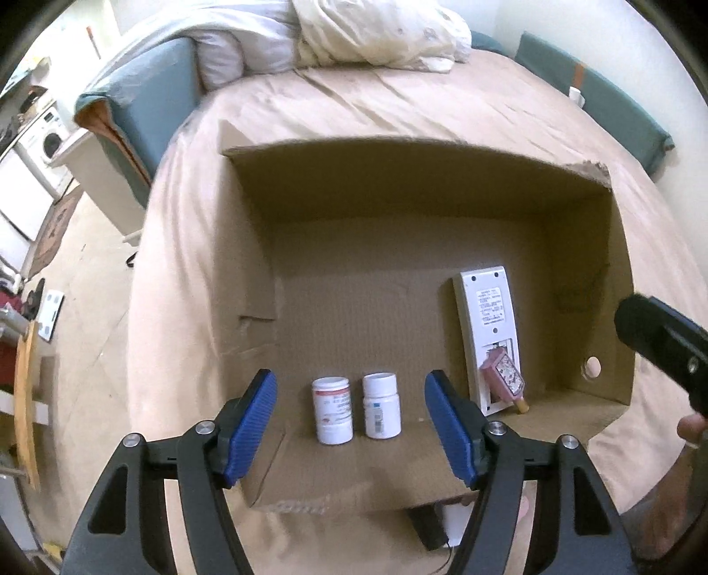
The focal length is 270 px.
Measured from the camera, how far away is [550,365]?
0.213m

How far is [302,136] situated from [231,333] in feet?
1.249

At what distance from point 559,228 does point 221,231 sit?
287mm

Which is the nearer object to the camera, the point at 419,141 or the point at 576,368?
the point at 419,141

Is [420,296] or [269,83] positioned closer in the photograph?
[420,296]

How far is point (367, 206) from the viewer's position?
19.9 cm

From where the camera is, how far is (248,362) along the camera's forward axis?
142mm

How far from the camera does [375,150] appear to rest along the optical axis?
0.417ft

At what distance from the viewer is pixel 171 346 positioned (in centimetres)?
22.8

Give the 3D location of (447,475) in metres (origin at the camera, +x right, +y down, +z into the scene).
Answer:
(0.054, 0.099, 0.125)

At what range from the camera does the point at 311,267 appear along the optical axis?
0.705 feet

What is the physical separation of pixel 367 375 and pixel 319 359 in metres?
0.039

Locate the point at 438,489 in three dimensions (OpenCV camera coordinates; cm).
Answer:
(4.6, 10.0, 11.4)

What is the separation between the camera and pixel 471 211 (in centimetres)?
21.0

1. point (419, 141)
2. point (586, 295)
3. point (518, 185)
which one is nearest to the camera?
point (419, 141)

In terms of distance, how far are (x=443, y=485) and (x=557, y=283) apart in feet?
0.730

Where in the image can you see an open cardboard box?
(398, 212)

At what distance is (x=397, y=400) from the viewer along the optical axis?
188 millimetres
